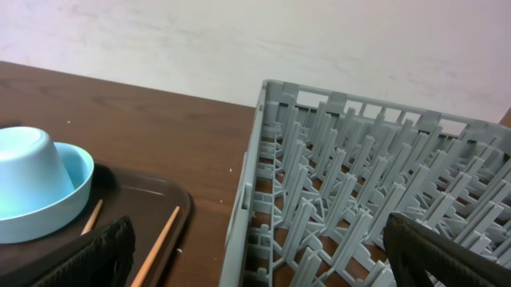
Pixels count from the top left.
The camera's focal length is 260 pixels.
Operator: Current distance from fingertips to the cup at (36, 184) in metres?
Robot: 0.24 metres
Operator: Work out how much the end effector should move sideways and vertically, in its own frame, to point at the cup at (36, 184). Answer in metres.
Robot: Left: 0.20 metres; down: 0.06 metres
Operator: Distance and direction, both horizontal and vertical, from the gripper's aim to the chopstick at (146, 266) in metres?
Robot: Left: 0.10 metres; down: 0.13 metres
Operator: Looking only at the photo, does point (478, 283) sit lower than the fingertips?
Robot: Yes
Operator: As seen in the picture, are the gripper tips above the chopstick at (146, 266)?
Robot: Yes
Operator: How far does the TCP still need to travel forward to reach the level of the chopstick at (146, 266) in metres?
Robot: 0.10 metres
